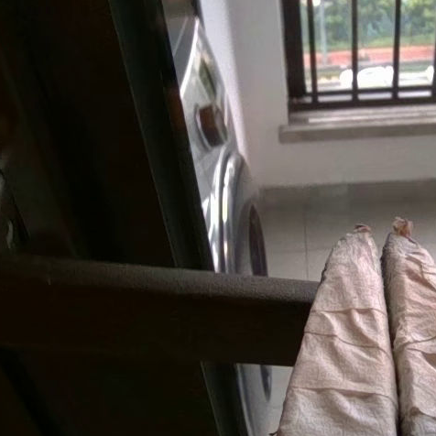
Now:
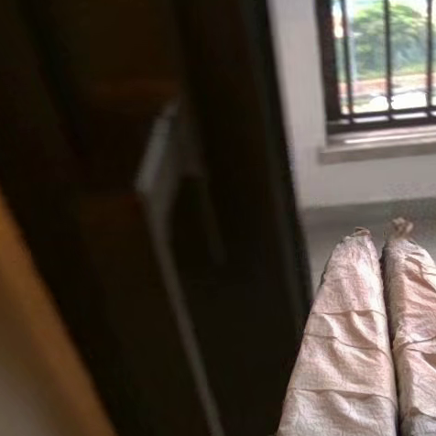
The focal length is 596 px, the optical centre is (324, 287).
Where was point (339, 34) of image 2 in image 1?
[304, 4]
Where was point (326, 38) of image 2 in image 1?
[291, 8]
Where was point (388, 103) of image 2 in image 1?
[353, 83]
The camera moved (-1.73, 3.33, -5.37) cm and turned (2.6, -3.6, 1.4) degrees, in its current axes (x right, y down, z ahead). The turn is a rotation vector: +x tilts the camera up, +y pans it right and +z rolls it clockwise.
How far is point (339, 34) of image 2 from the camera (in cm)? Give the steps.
Match in image 1: (304, 4)
Lens distortion: small
Without the rotation = (304, 4) rotated by (-2.6, 3.6, -1.4) degrees = (335, 37)
Parallax in x = 335 - 339 = -4 px, too small to triangulate
Depth by eye: about 188.5 cm
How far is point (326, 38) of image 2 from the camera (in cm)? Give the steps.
Match in image 1: (291, 8)
Lens distortion: small
Without the rotation = (291, 8) rotated by (-2.6, 3.6, -1.4) degrees = (322, 41)
Parallax in x = 322 - 326 = -4 px, too small to triangulate
Depth by eye: about 188.0 cm
